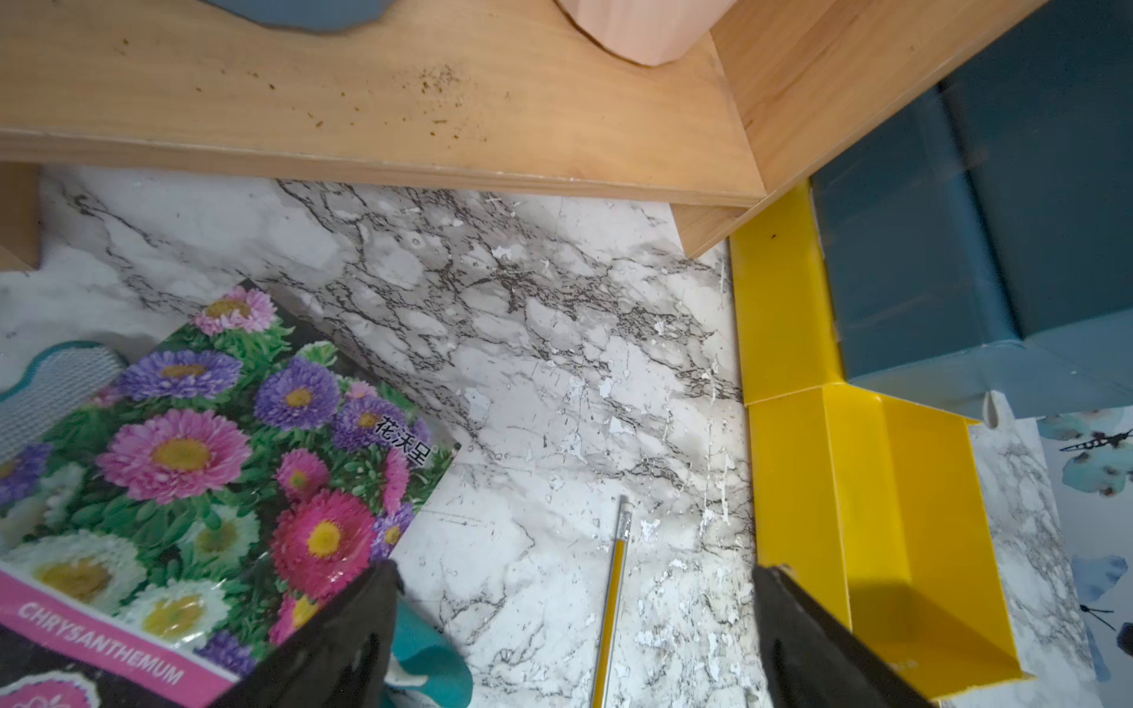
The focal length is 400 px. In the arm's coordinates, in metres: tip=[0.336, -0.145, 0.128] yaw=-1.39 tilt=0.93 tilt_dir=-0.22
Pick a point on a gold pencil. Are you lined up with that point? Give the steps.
Gold pencil: pixel (623, 505)
Going straight down, the gripper lands at: (459, 554)
Error right in the image ≈ 0.094 m
Error up in the image ≈ 0.023 m
Image right, in the arm's axes = (cos(yaw), sin(yaw)) = (cos(-1.39), sin(-1.39)) = (0.180, -0.984)
Image up, in the arm's axes = (-sin(yaw), cos(yaw)) = (0.984, 0.180)
Move = error right × image right + error up × image up = 0.094 × (0.180, -0.984) + 0.023 × (0.984, 0.180) = (0.040, -0.088) m
Target = tip + move = (0.336, -0.145) + (0.040, -0.088) = (0.376, -0.233) m
Length of the move = √(0.040² + (-0.088)²) = 0.097 m
Lined up (within 0.02 m)? 0.097 ≥ 0.02, so no
